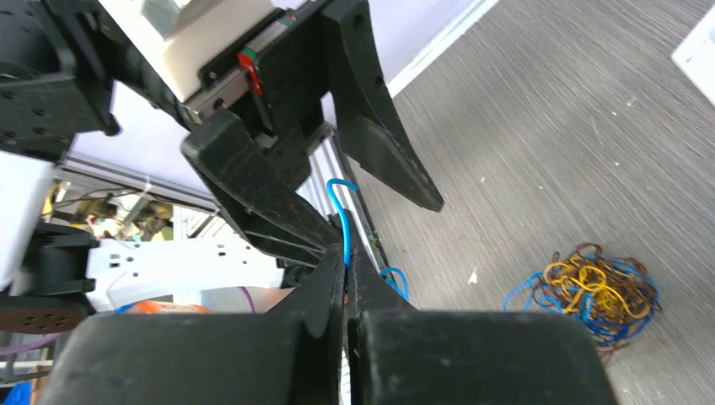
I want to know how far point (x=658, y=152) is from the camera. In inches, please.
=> 13.5 in.
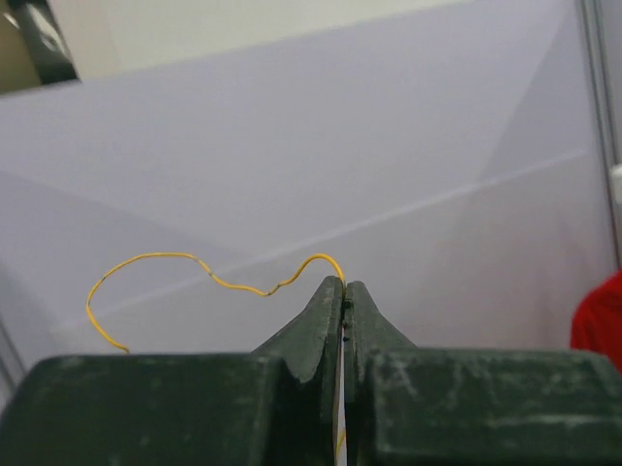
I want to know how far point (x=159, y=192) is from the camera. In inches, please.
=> 27.5 in.
